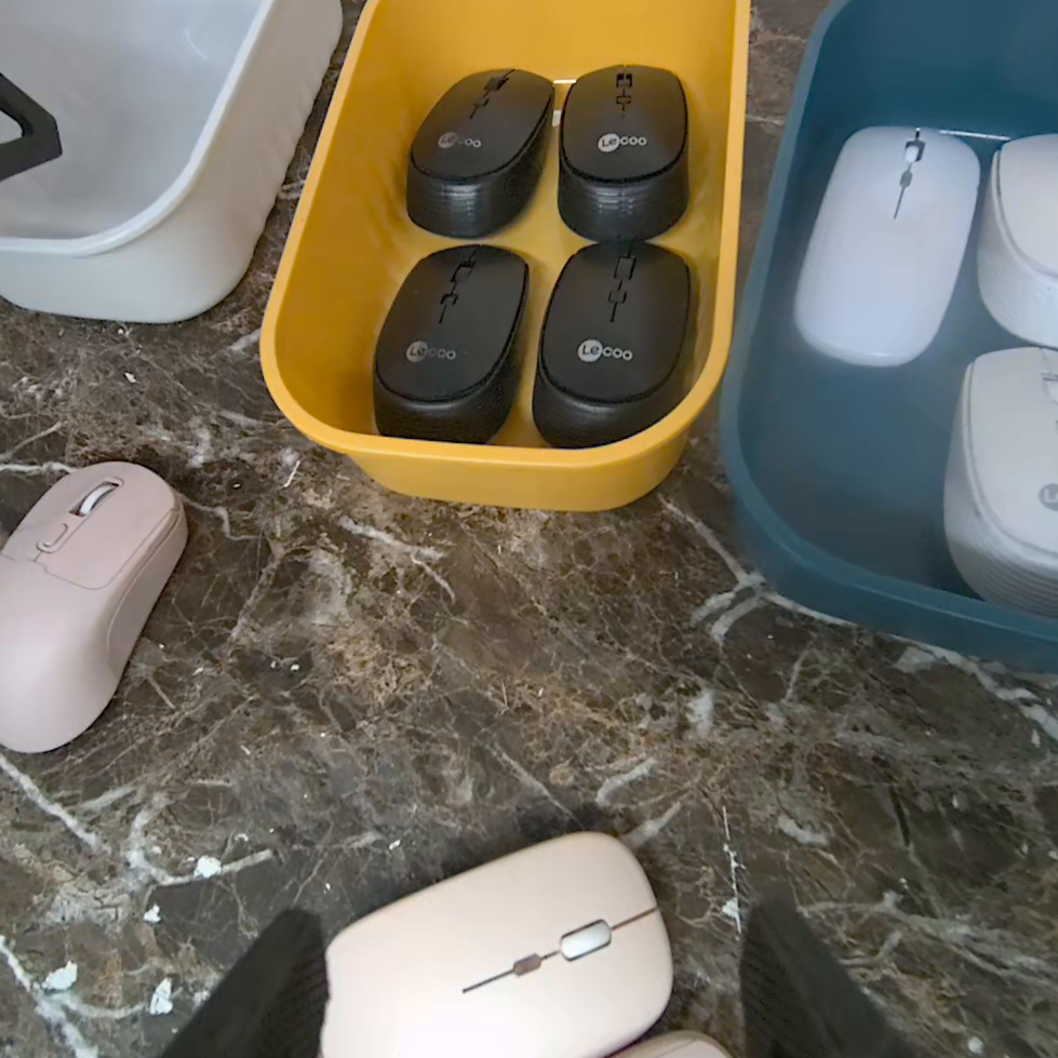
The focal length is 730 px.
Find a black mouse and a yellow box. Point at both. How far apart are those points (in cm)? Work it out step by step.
Black mouse: pixel (612, 359), depth ≈ 27.4 cm
Yellow box: pixel (553, 3), depth ≈ 34.0 cm
Difference across the image ≈ 17.0 cm
Depth difference = 34.0 − 27.4 = 6.6 cm
Straight-line distance = √(difference across the image² + depth difference²) = √(17.0² + 6.6²) = 18.2 cm
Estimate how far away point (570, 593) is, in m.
0.277
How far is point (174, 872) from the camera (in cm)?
26.0
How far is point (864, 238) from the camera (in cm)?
28.3
